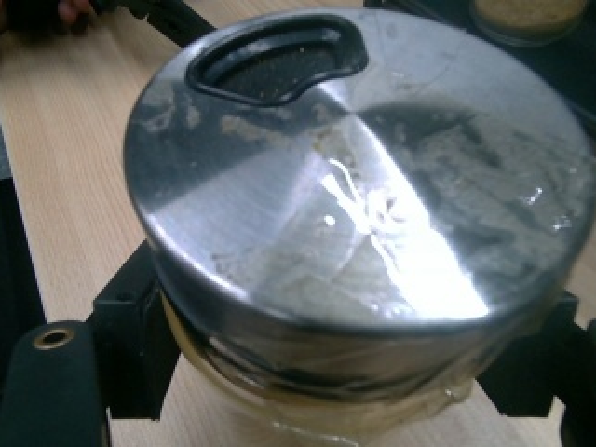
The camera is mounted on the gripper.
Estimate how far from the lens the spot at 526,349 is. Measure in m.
0.075 m
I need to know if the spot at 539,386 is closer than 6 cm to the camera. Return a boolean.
False
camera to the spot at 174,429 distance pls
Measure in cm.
14.9 cm
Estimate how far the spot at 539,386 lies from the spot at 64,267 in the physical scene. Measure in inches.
8.0 in
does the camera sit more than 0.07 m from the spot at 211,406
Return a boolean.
True
